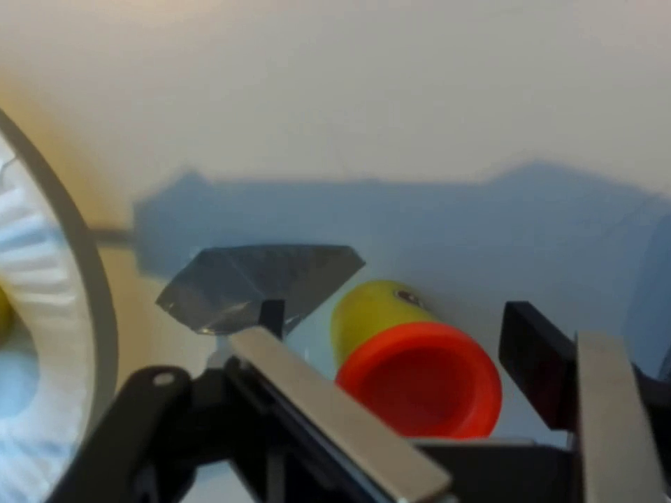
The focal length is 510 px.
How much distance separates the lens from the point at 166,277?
0.183 metres

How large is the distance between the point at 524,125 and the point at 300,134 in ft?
0.254

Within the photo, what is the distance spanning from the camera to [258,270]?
0.187 metres

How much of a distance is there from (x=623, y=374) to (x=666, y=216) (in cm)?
12.5

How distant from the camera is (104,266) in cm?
17.8

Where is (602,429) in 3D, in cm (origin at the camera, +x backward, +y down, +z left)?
(-8.7, 2.9, -4.3)

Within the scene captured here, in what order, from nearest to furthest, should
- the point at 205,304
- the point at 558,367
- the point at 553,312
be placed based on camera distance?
the point at 558,367 → the point at 205,304 → the point at 553,312

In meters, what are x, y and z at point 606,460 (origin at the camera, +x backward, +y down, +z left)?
(-0.080, 0.031, -0.040)

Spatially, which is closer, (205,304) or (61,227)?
(61,227)

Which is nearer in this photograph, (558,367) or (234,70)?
(558,367)

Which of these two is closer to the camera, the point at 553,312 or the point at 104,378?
the point at 104,378

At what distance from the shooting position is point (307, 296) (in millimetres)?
193

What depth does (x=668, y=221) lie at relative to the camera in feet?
0.664

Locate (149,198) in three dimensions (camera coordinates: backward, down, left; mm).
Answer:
(-172, -18, 64)

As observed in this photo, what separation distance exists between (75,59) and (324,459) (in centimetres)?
14.0

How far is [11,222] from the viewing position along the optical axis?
15.7 cm

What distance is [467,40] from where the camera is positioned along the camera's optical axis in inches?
6.66

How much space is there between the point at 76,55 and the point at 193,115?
0.127 ft

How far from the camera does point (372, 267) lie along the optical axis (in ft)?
0.633

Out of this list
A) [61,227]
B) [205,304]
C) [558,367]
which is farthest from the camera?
[205,304]

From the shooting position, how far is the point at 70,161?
0.165 m

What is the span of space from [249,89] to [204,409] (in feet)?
0.342

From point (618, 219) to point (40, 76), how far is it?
8.13 inches
